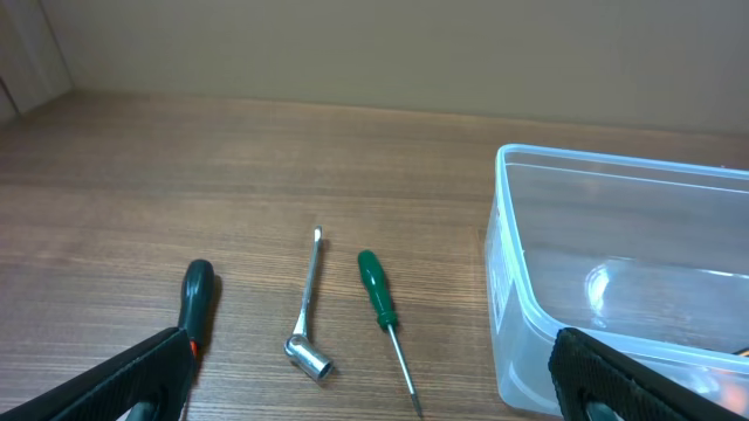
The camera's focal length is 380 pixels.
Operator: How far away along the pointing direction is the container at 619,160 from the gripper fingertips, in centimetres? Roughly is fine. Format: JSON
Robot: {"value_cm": 21}
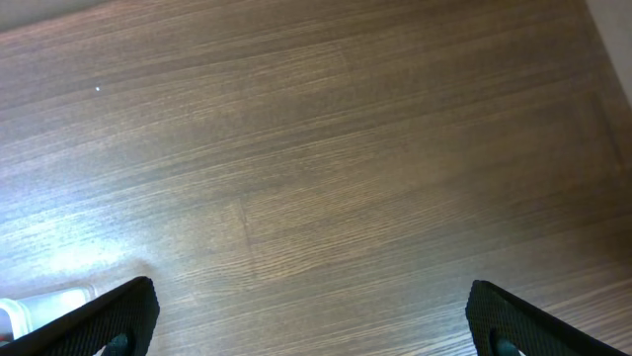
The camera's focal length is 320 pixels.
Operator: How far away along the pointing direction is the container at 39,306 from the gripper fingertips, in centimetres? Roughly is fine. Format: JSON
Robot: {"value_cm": 19}
